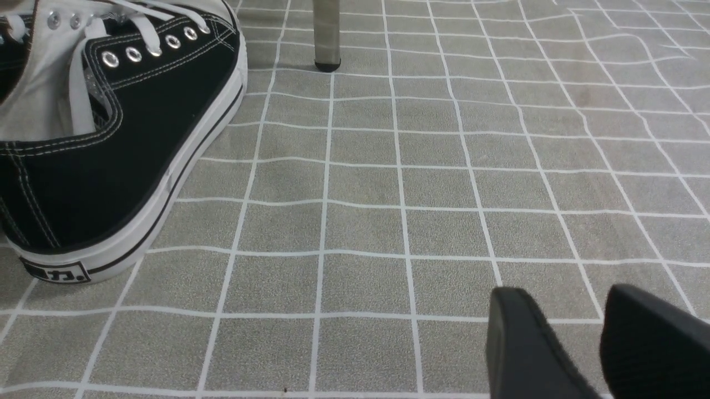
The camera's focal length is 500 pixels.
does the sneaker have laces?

yes, it has white laces.

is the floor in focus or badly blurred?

mostly in focus

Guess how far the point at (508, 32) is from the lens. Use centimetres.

49.9

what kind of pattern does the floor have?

it has a grid of white lines over a grey surface.

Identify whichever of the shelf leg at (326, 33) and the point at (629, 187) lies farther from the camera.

shelf leg at (326, 33)

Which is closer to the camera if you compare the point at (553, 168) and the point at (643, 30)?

point at (553, 168)

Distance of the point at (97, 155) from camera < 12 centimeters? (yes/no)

No.

